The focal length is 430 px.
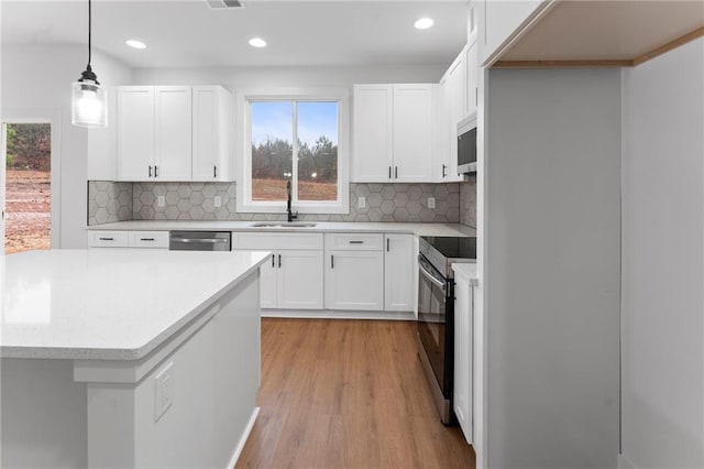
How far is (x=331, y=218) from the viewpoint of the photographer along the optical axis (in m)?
4.76

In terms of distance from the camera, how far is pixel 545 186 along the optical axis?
171 cm

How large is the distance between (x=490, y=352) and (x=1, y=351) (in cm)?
156

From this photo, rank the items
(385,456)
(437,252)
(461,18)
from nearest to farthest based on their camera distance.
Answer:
(385,456) < (437,252) < (461,18)

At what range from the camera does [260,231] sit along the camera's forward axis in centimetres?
411

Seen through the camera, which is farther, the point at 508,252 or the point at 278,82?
the point at 278,82

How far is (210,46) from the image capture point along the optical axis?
4062 millimetres

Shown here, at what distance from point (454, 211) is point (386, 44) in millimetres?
1820

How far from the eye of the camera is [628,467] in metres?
1.67

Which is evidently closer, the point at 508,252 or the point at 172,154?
the point at 508,252

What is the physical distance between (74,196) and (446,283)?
12.2 ft

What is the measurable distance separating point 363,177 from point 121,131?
8.32ft

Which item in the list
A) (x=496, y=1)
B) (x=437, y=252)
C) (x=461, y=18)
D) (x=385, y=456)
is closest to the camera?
(x=496, y=1)

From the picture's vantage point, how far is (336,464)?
1912mm

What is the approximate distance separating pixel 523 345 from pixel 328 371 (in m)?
1.54

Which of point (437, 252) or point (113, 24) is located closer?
point (437, 252)

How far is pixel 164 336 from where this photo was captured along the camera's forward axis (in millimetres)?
1023

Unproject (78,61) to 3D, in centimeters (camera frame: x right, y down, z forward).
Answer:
(-257, -163, 404)

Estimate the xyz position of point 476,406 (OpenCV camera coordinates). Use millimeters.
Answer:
(527, 727, 1818)

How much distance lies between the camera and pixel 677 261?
141 centimetres

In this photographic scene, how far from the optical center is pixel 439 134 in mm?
4203

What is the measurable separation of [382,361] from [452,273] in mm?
1237

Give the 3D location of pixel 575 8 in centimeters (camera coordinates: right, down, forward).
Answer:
(60, -61, 116)
